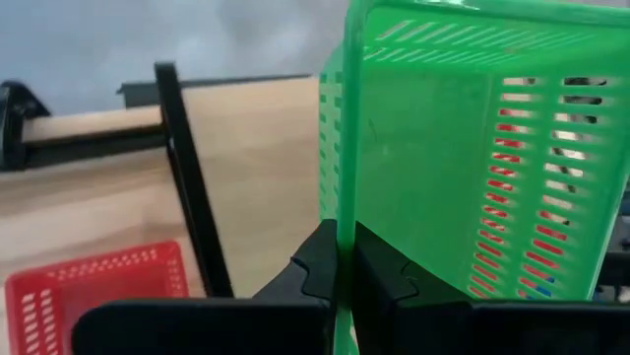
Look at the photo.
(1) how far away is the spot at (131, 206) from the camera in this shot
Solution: 312 mm, roughly.
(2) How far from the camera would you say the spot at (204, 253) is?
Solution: 167 mm or so.
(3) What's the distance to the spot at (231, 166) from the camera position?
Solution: Somewhere near 214 mm.
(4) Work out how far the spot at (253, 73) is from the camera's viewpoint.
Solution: The camera is 1355 mm from the spot at (253, 73).
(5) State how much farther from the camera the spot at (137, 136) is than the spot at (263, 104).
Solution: Around 77 mm deeper.
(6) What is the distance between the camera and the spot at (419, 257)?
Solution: 191 mm or so.
